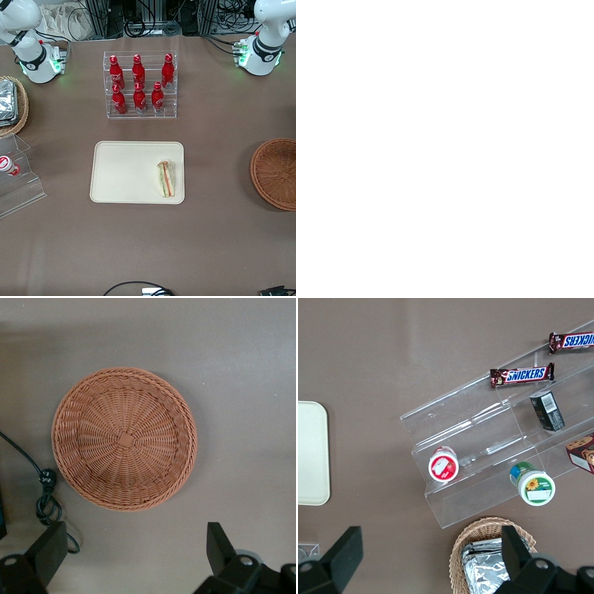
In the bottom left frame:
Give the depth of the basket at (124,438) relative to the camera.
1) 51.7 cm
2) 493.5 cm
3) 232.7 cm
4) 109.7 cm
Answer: 1)
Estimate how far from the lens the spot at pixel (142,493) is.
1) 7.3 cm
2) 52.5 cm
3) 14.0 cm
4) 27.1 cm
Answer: 2)
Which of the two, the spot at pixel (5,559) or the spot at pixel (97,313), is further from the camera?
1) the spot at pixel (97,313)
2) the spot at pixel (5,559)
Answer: 1)
